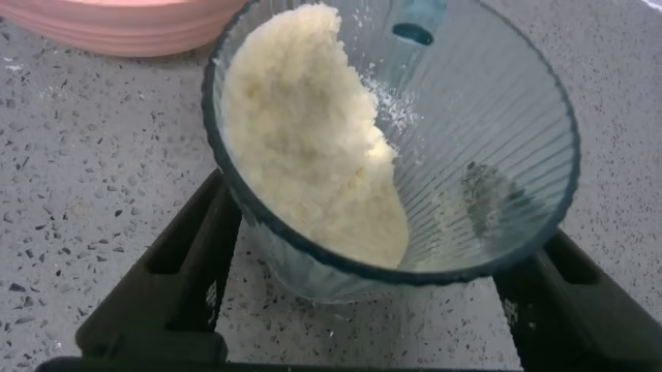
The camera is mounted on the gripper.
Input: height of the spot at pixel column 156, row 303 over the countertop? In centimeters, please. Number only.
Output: 9.2
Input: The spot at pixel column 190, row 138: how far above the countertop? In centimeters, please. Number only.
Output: 0.0
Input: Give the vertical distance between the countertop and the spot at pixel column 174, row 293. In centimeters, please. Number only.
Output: 9.1
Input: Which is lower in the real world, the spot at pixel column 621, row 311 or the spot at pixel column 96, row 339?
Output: spot at pixel column 96, row 339
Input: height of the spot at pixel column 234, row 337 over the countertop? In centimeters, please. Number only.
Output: 0.0
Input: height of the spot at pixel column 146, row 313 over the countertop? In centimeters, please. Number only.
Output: 9.3
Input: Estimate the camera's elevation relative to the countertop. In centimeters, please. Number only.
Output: 16.9
